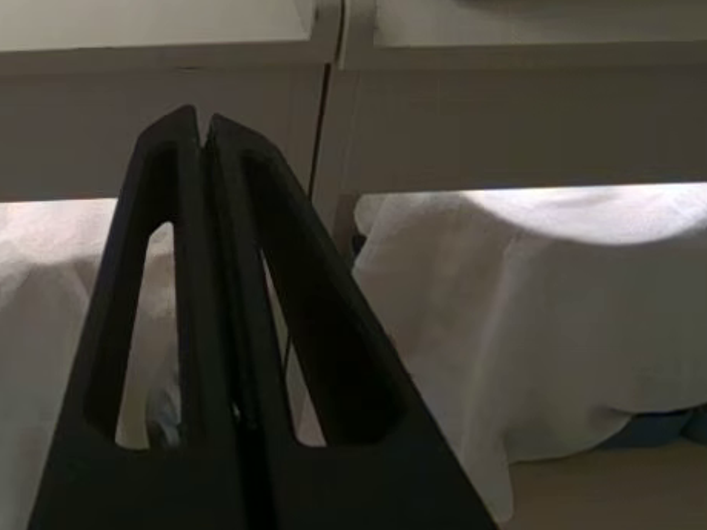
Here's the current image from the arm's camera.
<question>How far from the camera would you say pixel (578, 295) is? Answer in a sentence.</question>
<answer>The depth is 848 millimetres.</answer>
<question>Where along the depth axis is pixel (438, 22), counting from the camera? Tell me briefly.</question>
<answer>About 534 millimetres.</answer>
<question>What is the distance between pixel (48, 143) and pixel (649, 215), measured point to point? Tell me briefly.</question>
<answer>About 512 millimetres.</answer>
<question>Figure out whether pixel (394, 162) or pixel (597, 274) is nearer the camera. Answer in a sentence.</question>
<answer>Pixel (394, 162) is closer to the camera.</answer>
